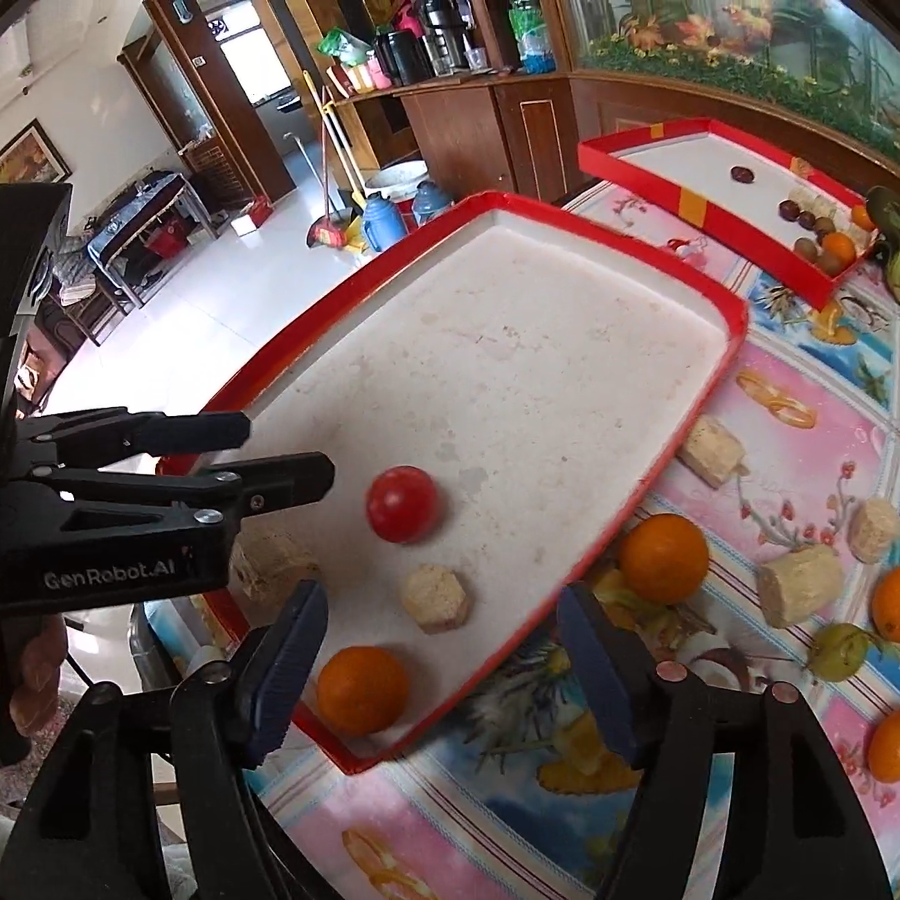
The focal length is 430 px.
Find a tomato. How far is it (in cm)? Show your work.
Position in the image: (403, 501)
Endpoints: (402, 466), (402, 542)
Size in the image = 542 - 466 = 76 px
Real size ~ 3.2 cm
Depth = focal length * real size / size in the image = 430 * 3.2 / 76 = 18.1 cm
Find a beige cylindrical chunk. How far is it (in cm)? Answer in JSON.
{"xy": [711, 451], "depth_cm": 15.6}
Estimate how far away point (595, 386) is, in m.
0.20
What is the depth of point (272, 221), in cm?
250.0
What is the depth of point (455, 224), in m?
0.26
